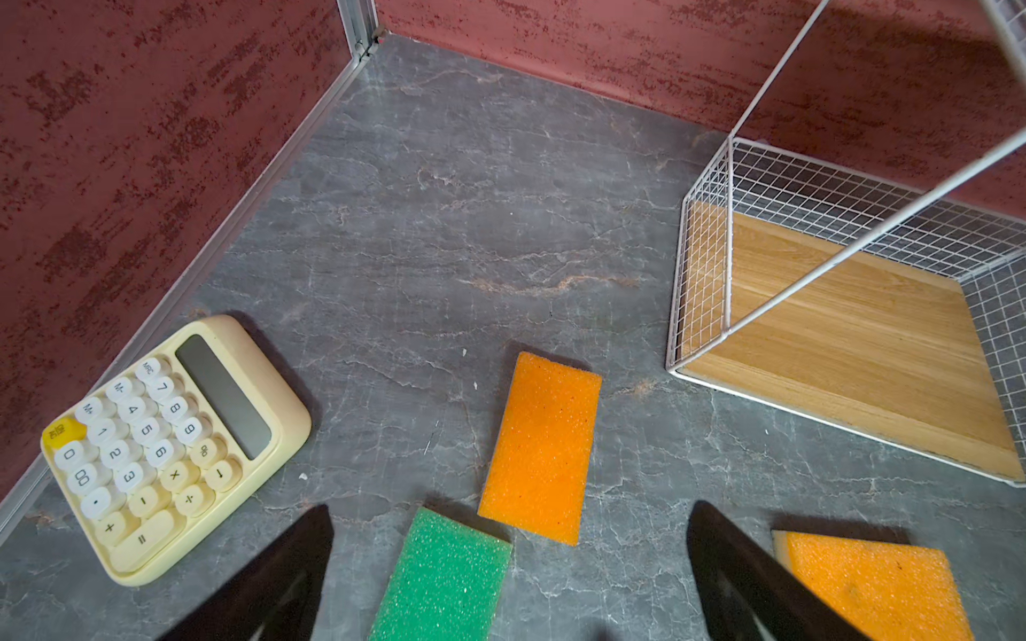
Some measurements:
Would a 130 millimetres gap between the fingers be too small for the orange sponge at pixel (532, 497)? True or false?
False.
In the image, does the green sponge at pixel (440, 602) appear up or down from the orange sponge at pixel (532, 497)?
Down.
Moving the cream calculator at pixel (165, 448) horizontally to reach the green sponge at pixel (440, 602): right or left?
Right.
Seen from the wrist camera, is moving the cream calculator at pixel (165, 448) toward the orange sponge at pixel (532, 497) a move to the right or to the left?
Right.
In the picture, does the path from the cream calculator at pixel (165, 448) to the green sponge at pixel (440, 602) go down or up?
Down.
